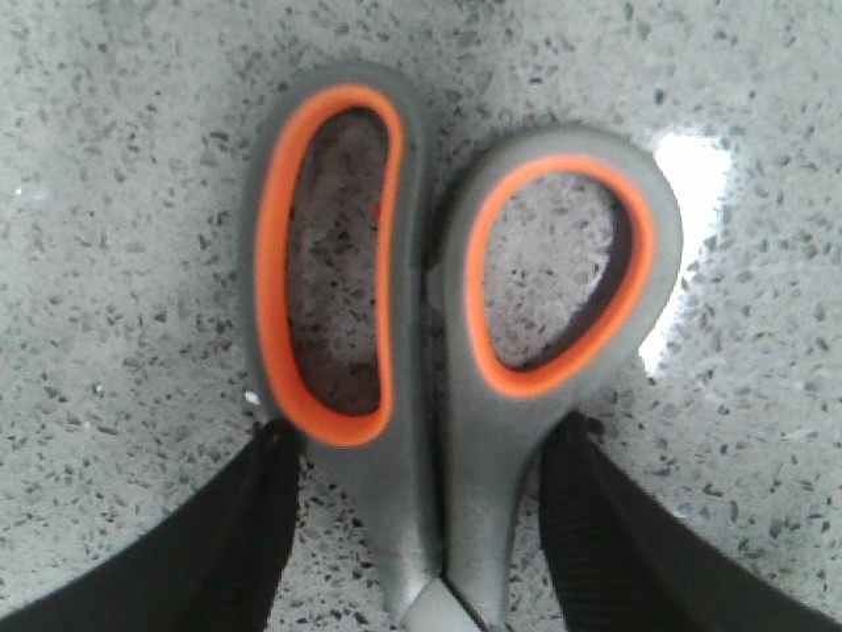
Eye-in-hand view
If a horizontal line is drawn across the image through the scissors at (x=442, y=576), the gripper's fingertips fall above it.
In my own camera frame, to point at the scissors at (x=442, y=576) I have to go down.
